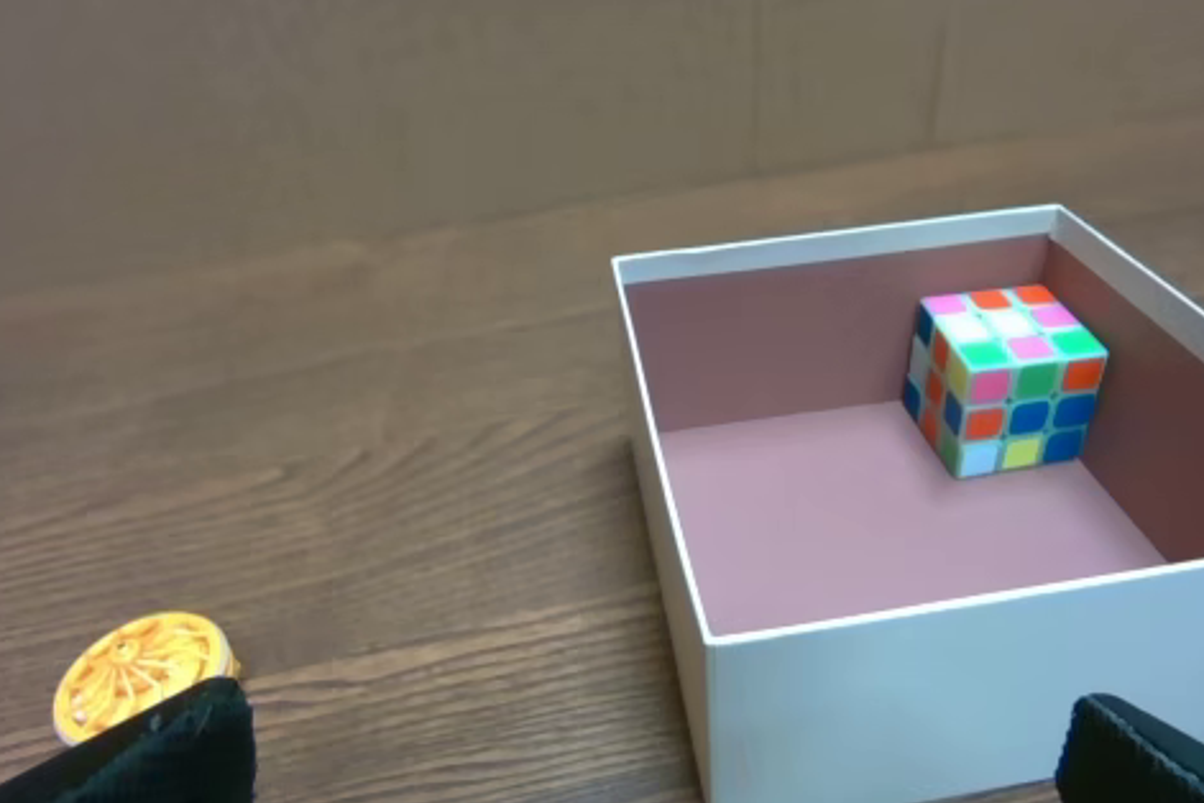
Q1. Which vertical edge of the picture, left or right, is furthest from the box at [1184, 574]?
A1. left

Q2. Within the frame, could more equal-width items be lined up side by side to the right of the box at [1184, 574] than to its left?
A2. no

